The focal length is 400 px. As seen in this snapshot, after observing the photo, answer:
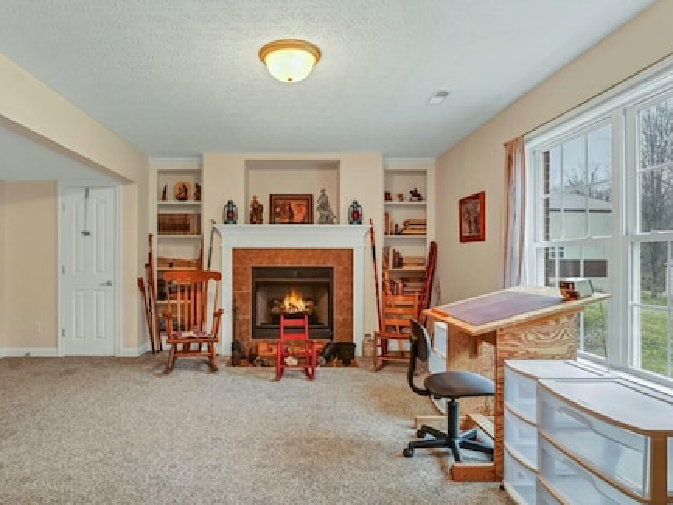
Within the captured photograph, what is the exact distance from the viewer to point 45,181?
456 cm

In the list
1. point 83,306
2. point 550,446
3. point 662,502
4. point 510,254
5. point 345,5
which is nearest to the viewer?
point 662,502

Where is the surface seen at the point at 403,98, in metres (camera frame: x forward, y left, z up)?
(3.33, -0.51, 1.23)

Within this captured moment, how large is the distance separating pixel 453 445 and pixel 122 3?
297 centimetres

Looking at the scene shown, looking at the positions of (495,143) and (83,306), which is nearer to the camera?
(495,143)

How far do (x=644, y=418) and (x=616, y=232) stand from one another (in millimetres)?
1472

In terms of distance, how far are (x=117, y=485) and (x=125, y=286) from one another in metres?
3.19

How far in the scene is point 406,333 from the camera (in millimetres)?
4500

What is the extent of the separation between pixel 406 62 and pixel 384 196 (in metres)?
2.58

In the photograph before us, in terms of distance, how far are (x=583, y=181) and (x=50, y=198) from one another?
546 centimetres

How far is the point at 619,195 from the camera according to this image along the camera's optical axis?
2.57 meters

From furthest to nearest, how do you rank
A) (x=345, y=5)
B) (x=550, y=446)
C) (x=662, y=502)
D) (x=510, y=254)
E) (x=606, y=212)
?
1. (x=510, y=254)
2. (x=606, y=212)
3. (x=345, y=5)
4. (x=550, y=446)
5. (x=662, y=502)

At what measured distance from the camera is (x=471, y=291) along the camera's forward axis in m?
4.25

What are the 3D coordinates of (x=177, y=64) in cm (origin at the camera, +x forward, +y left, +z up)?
(255, 106, 123)

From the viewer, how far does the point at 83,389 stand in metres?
3.35

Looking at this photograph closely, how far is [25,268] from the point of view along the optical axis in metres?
4.54

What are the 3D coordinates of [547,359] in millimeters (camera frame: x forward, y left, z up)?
(2325, -1138, -594)

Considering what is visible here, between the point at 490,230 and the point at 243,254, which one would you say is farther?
the point at 243,254

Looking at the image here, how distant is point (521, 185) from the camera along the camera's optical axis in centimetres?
332

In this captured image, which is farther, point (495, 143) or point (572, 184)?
point (495, 143)

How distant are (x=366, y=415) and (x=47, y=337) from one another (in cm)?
410

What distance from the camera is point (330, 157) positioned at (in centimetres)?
495

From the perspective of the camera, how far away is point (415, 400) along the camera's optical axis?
3422 mm
